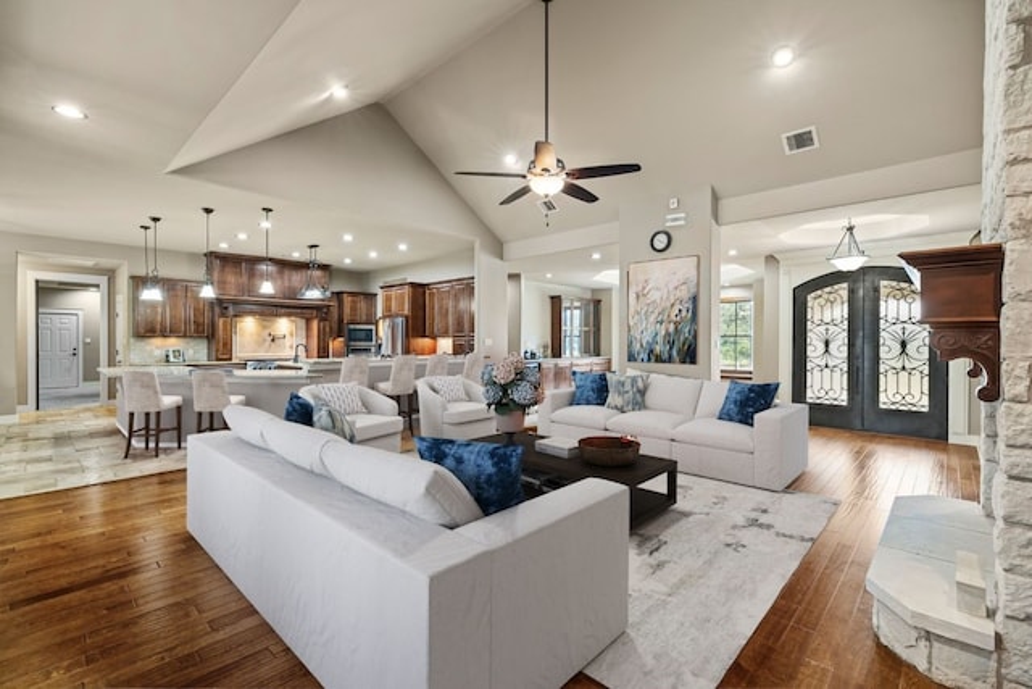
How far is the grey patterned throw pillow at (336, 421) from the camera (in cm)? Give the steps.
Edge pixels: (312, 416), (354, 433)
True size ≈ 27.7 cm
Size in the image = √((354 − 312)² + (433 − 416)²) = 45 px
Focal length ≈ 480 px
Depth = focal length × true size / size in the image = 480 × 27.7 / 45 = 295.5 cm
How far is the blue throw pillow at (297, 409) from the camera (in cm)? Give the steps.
Edge pixels: (297, 392), (297, 423)
True size ≈ 18.9 cm
Size in the image = 423 − 392 = 31 px
Depth = focal length × true size / size in the image = 480 × 18.9 / 31 = 292.6 cm
